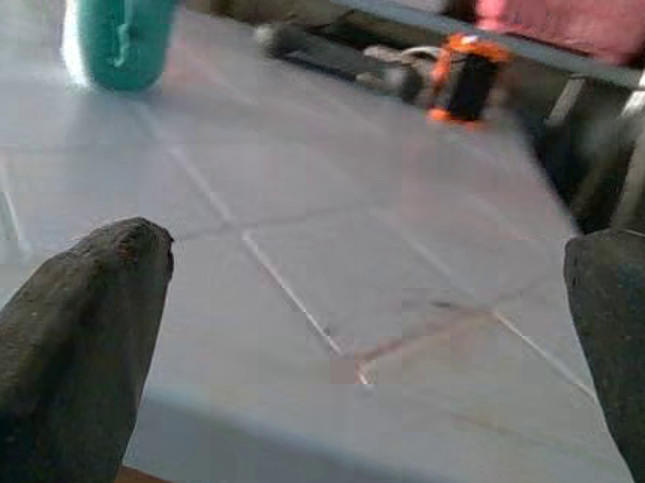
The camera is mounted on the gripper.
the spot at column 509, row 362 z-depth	28.3 centimeters
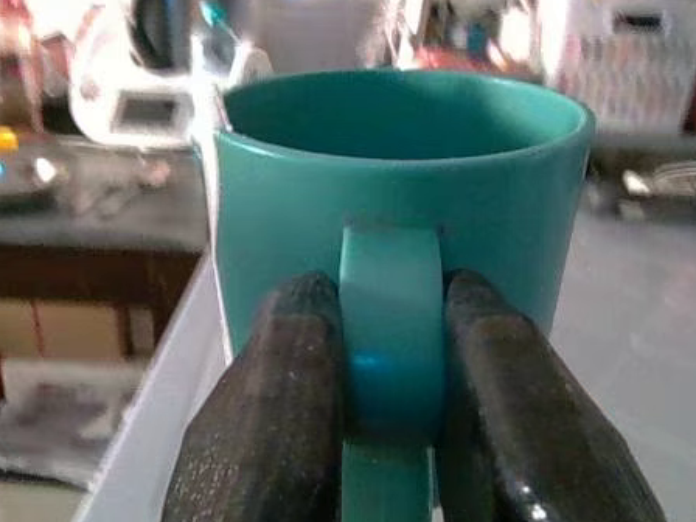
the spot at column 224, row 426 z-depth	6.3 centimeters
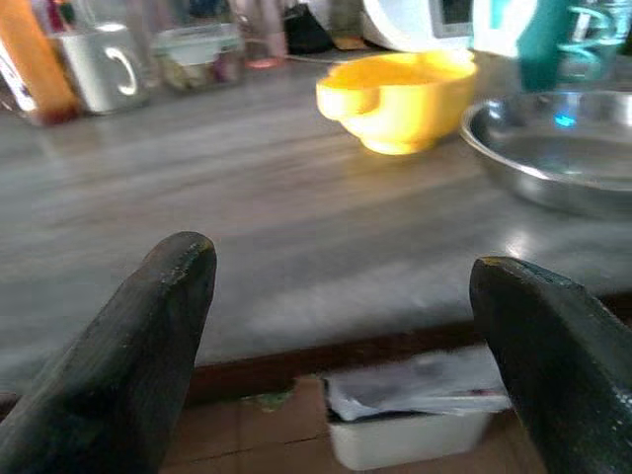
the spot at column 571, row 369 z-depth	6.3 centimeters
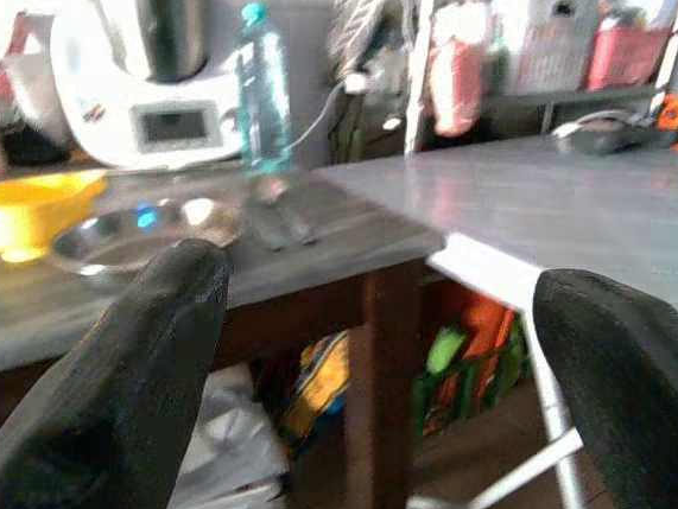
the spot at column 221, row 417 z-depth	85.0 centimeters
